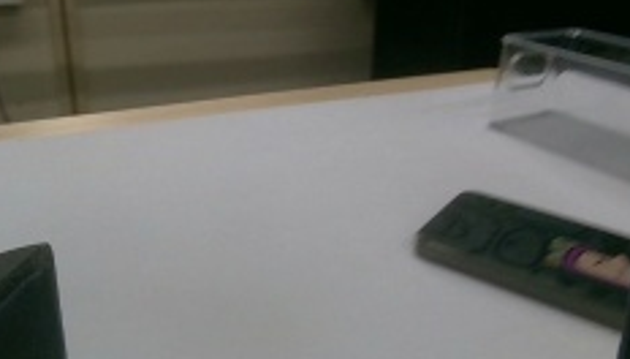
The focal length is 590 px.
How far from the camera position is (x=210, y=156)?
0.403 m

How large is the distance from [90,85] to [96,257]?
135.1 cm

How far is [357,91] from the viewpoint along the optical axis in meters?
0.644

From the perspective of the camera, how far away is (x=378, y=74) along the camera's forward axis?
156.4 cm

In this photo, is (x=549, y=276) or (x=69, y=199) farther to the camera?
(x=69, y=199)

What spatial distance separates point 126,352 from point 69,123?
1.094 feet

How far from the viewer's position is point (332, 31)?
6.269 feet

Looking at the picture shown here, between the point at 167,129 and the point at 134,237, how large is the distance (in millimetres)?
152

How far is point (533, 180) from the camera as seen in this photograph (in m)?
0.413

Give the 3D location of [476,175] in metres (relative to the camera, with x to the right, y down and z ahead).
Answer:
(0.110, -0.002, 0.414)

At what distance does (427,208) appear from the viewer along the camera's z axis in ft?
1.187

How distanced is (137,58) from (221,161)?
1.275m

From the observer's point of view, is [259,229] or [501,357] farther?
[259,229]

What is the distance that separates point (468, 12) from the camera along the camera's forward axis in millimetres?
1550

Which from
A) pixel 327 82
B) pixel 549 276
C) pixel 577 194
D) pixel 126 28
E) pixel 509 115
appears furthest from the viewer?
pixel 327 82

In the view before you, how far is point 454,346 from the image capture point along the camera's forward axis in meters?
0.246

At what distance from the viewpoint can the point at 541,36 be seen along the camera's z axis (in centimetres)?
49.9

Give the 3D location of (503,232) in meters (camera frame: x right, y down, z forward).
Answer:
(0.099, 0.028, 0.316)

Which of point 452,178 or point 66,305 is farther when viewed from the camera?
point 452,178

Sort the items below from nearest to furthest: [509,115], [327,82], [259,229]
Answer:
[259,229], [509,115], [327,82]

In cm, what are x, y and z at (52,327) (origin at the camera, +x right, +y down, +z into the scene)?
(-3.9, 2.2, 8.4)

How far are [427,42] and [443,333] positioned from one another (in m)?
1.382
